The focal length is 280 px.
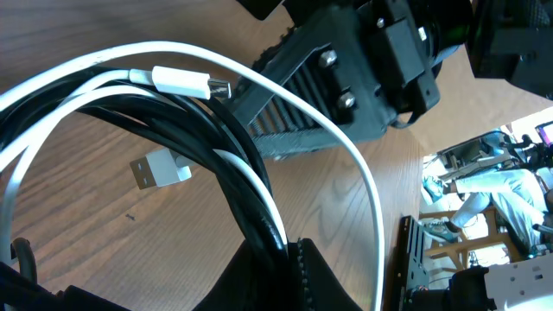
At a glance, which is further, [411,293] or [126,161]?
[411,293]

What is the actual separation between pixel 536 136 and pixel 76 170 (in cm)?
264.9

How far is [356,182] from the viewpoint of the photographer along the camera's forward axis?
561 mm

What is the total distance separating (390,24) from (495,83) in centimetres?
79.7

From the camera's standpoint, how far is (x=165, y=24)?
0.396 m

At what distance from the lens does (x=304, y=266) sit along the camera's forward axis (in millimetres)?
74

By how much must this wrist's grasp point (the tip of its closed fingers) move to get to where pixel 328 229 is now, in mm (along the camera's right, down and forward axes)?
(82, 85, 359)

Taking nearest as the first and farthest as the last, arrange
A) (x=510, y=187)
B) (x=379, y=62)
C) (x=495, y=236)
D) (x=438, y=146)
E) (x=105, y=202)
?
1. (x=379, y=62)
2. (x=105, y=202)
3. (x=438, y=146)
4. (x=510, y=187)
5. (x=495, y=236)

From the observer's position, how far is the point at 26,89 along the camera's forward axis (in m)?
0.070

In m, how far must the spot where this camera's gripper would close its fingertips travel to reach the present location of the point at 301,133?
0.055

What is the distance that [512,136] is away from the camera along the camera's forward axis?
2084 mm

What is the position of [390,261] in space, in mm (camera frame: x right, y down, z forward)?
(213, 201, 532)

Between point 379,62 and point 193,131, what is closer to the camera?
point 193,131

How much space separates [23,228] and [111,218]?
6.1cm

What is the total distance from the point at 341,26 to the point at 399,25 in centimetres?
2.5

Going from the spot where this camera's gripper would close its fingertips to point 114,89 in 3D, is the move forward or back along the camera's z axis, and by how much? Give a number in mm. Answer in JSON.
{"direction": "back", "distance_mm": 19}

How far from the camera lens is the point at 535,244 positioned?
1708 millimetres

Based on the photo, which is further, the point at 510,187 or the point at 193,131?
the point at 510,187

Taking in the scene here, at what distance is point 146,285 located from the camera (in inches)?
10.17

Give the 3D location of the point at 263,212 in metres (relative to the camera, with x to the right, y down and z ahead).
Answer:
(-0.005, 0.017, 0.084)

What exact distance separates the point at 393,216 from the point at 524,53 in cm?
50.3

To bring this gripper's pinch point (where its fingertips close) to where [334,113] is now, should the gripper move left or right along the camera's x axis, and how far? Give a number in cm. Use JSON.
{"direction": "right", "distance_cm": 2.7}

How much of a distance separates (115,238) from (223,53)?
1.039ft

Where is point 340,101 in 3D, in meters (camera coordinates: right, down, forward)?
(0.028, -0.025, 0.128)

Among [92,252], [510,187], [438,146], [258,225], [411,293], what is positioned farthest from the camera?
[510,187]

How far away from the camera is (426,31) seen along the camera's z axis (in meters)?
0.166

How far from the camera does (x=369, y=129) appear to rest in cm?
13.1
